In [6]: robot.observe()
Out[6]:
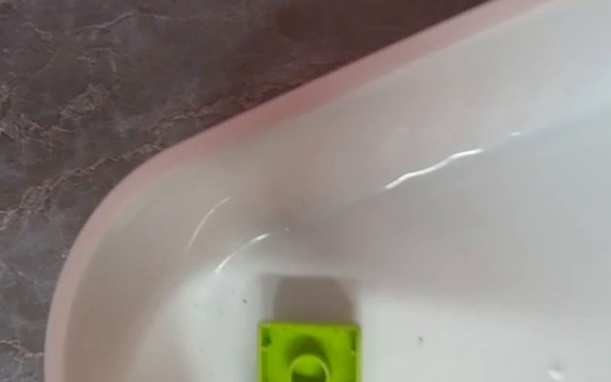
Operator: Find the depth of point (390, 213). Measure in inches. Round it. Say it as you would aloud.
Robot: Six inches
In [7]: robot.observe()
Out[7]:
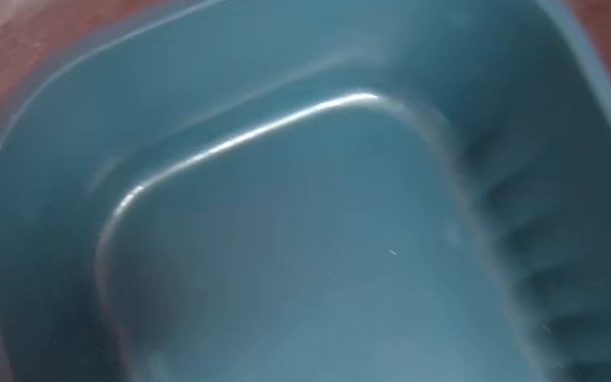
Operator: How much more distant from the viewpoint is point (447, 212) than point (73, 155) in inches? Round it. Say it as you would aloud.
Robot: Two inches
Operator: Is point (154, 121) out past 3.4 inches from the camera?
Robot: Yep
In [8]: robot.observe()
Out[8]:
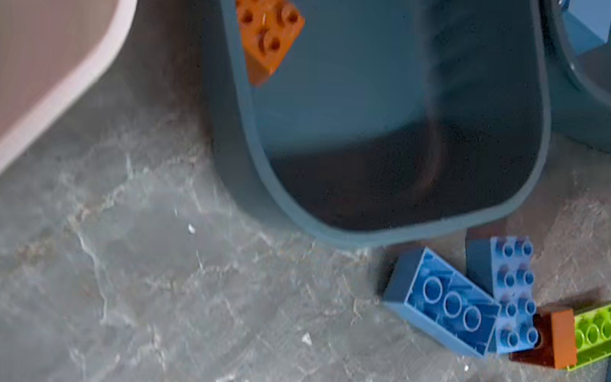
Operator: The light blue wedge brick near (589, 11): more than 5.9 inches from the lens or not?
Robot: Yep
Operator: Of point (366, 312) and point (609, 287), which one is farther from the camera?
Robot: Point (609, 287)
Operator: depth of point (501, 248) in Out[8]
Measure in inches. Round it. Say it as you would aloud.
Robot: Twelve inches
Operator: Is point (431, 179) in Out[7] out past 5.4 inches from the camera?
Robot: Yep
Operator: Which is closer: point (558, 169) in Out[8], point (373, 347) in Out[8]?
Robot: Point (373, 347) in Out[8]
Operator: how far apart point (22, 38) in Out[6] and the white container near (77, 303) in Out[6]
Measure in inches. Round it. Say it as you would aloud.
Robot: Five inches
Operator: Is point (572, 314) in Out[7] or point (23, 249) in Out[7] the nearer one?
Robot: Point (23, 249) in Out[7]
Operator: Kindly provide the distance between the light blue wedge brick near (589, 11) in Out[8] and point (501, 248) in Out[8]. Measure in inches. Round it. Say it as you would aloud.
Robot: Six inches
